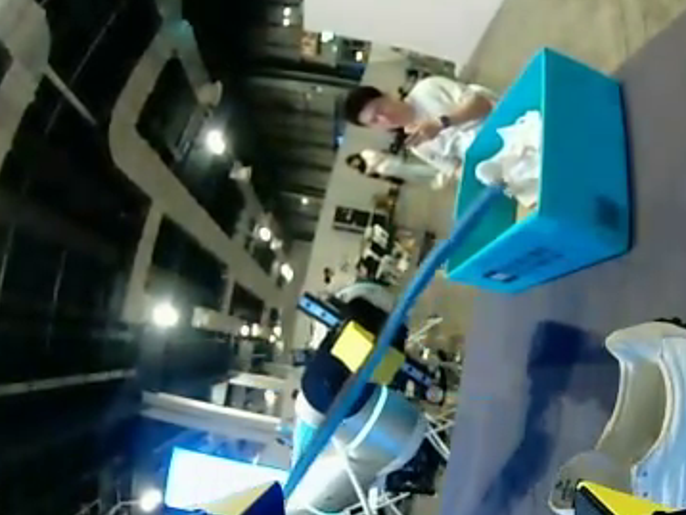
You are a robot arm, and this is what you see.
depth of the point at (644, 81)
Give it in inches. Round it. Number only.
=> 17
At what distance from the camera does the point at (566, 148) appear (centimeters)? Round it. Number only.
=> 44
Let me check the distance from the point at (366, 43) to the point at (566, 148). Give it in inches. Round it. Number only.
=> 277
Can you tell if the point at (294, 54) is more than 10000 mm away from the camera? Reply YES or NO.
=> NO
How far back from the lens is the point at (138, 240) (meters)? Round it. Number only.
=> 5.89
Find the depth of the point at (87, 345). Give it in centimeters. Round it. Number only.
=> 491
